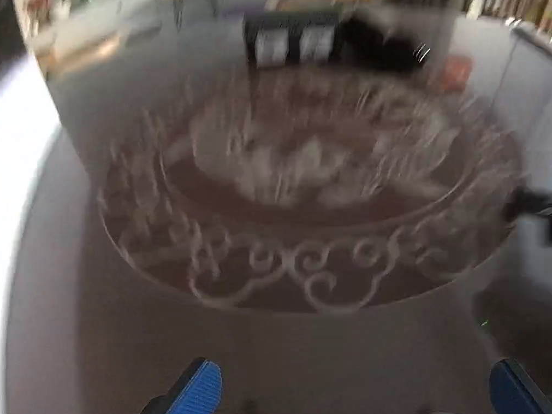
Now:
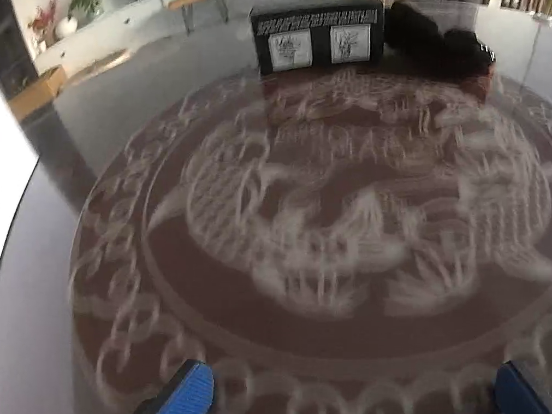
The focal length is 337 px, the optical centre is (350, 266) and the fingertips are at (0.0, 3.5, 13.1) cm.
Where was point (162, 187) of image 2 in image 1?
[174, 135]
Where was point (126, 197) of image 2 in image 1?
[146, 142]
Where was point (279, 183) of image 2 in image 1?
[256, 135]
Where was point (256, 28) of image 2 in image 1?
[247, 32]
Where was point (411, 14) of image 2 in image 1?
[362, 27]
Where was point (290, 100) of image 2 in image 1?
[268, 84]
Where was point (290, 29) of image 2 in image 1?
[272, 28]
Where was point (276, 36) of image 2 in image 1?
[261, 33]
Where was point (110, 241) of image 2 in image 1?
[134, 167]
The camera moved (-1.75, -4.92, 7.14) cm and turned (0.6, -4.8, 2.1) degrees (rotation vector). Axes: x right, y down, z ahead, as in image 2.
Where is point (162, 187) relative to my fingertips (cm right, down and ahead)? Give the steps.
In image 1: (174, 135)
Lens distortion: too large to triangulate
Depth ≈ 15.9 cm
Right of the camera ≈ -10.2 cm
Down from the camera ≈ -4.3 cm
From the fingertips = (right, down, depth) - fingertips = (-10.2, -4.3, 15.9) - (0.0, 3.5, 13.1) = (-10.2, -7.8, 2.8) cm
Between the fingers? no
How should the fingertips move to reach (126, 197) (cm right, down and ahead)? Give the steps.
In image 1: (146, 142)
Lens distortion: too large to triangulate
Depth ≈ 15.7 cm
Right of the camera ≈ -12.7 cm
Down from the camera ≈ -3.9 cm
From the fingertips = (right, down, depth) - fingertips = (-12.7, -3.9, 15.7) - (0.0, 3.5, 13.1) = (-12.7, -7.4, 2.6) cm
Between the fingers? no
